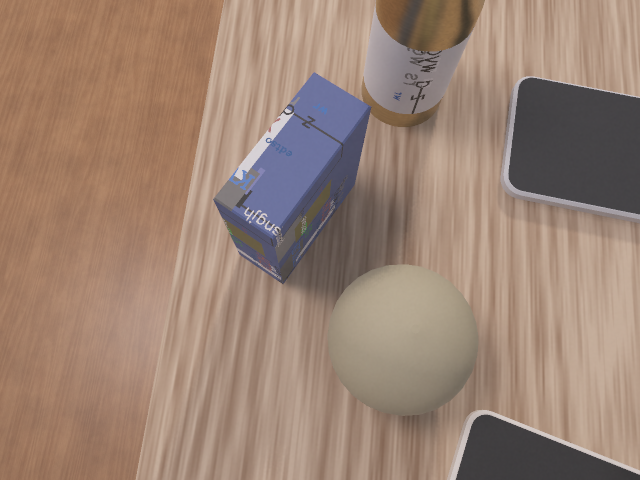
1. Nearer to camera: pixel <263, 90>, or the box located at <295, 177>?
The box located at <295, 177>
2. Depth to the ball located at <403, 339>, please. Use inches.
Roughly 8.3 inches
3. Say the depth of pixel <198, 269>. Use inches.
Roughly 11.2 inches
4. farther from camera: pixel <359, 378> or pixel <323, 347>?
Pixel <323, 347>
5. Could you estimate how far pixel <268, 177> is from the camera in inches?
Roughly 8.2 inches
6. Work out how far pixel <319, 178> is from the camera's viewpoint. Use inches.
Roughly 8.3 inches
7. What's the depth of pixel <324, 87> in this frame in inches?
Roughly 8.7 inches
